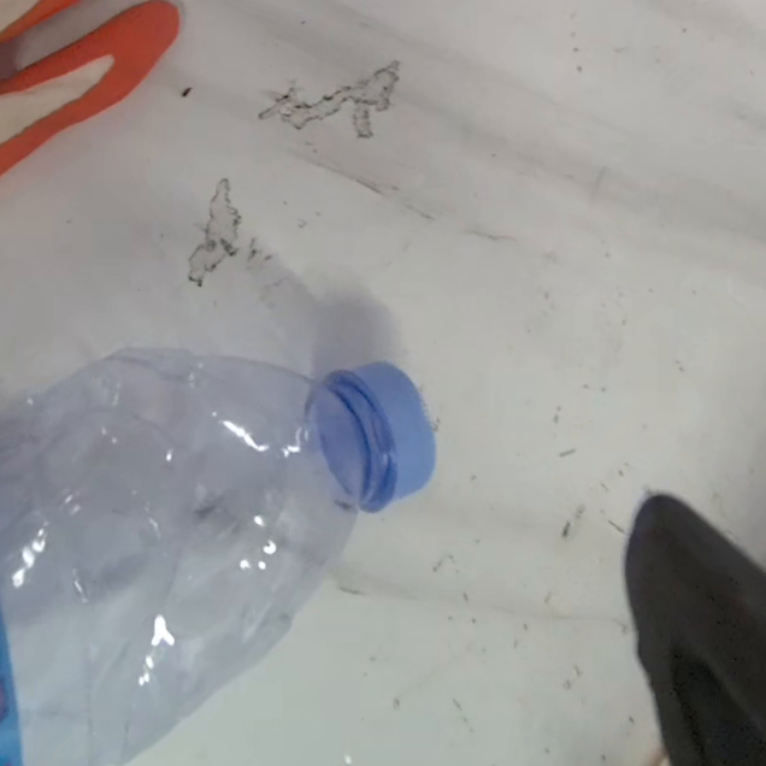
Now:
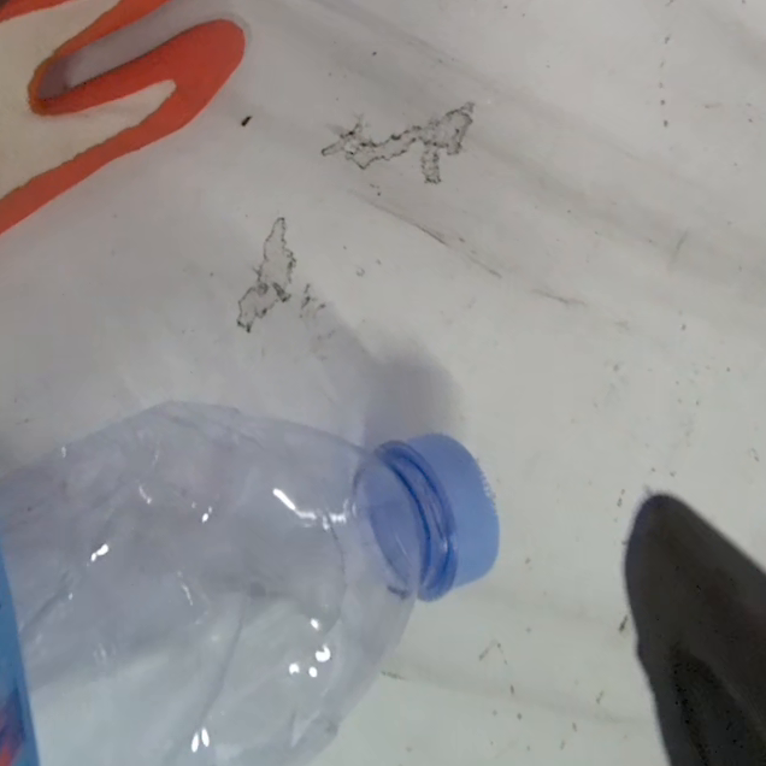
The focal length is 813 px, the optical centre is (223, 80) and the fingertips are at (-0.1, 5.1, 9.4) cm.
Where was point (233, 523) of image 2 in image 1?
[193, 458]
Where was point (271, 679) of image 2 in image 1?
[223, 571]
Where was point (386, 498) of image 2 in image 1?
[333, 423]
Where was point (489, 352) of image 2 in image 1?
[426, 288]
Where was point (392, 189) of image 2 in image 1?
[326, 146]
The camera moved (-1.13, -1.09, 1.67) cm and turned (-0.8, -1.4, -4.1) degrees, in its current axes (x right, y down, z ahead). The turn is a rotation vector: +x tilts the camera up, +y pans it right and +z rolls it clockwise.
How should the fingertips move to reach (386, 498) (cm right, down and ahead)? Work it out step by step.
In image 1: (333, 423)
Lens distortion: small
Corrected for the turn = (333, 423) rotated by (0.8, 1.4, 4.1) degrees = (328, 418)
Shift in y = 418 - 498 = -80 px
Pixels from centre = 418 - 80 = 338 px
Depth = (focal length * move down - pixels from centre * move ahead) / shift = (813 * (-1.09) - 338 * 1.67) / (-80) = (-886.17 - 564.46) / (-80) = -1450.63 / (-80) = 18.1 cm
Right of the camera ≈ 3.6 cm
Down from the camera ≈ 8.7 cm
From the fingertips = (right, down, depth) - fingertips = (3.6, 8.7, 18.1) - (-0.1, 5.1, 9.4) = (3.7, 3.6, 8.7) cm
Would closing now pinch that exact spot? no
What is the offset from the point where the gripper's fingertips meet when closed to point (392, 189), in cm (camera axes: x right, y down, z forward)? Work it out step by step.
In image 1: (326, 146)
Lens distortion: small
Corrected for the turn = (326, 146) rotated by (0.8, 1.4, 4.1) degrees = (342, 143)
Shift in x = 342 - 392 = -50 px
Pixels from centre = 342 - 223 = 119 px
Depth = (focal length * move right - pixels from centre * move ahead) / shift = (813 * (-1.13) - 119 * 1.67) / (-50) = (-918.69 - 198.73) / (-50) = -1117.42 / (-50) = 22.3 cm
Right of the camera ≈ 4.6 cm
Down from the camera ≈ 2.8 cm
From the fingertips = (right, down, depth) - fingertips = (4.6, 2.8, 22.3) - (-0.1, 5.1, 9.4) = (4.7, -2.3, 12.9) cm
Would closing now pinch that exact spot? no
